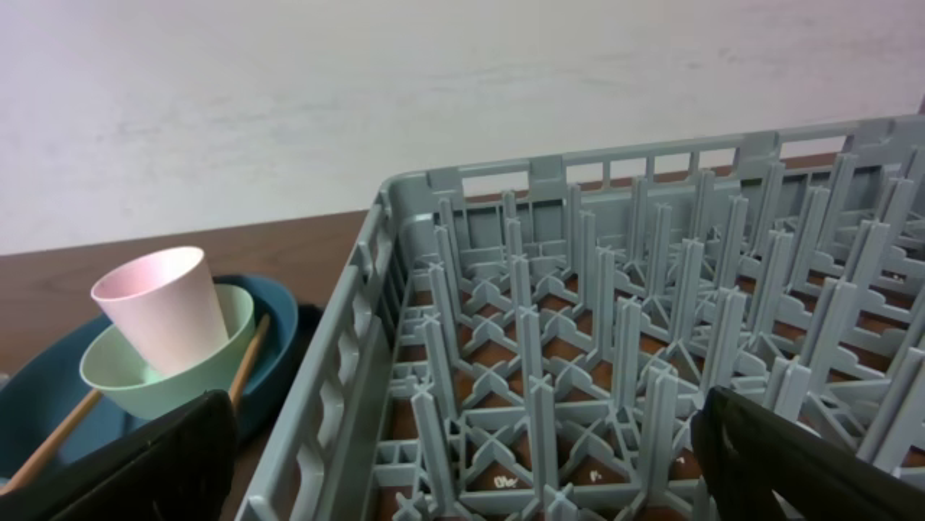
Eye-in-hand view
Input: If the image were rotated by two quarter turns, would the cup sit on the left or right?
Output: Right
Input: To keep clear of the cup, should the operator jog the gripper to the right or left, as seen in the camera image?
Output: Right
